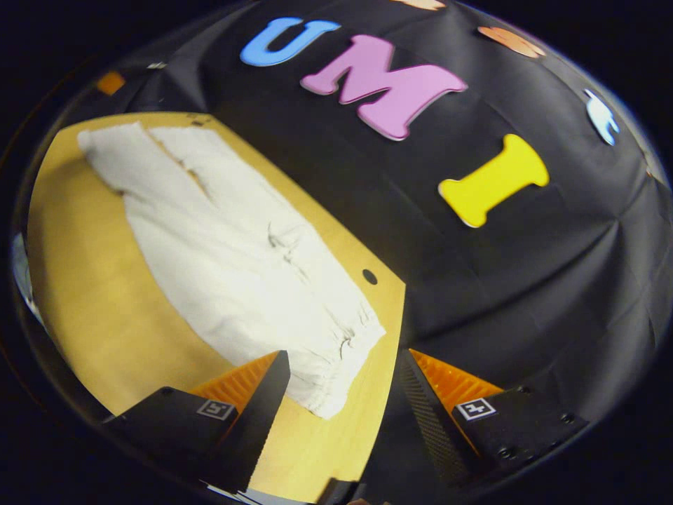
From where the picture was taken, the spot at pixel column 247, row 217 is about 42.6 centimeters away.
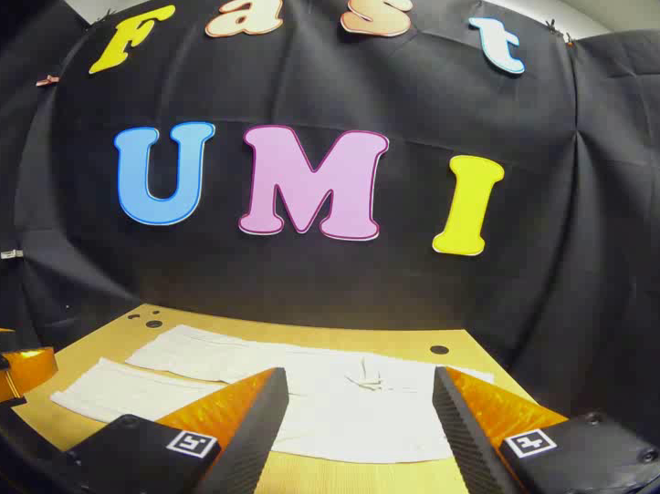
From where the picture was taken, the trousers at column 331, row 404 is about 48.0 centimeters away.
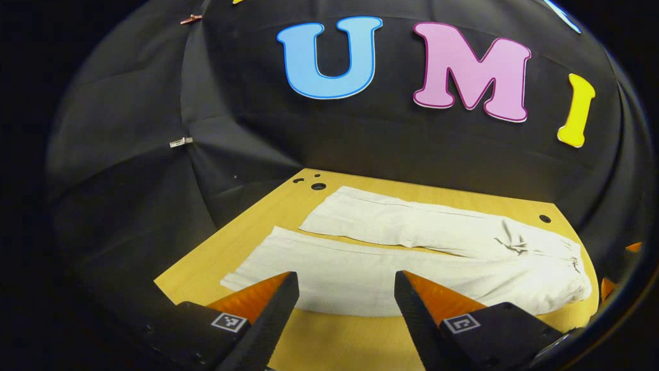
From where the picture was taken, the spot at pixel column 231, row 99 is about 70.6 centimeters away.
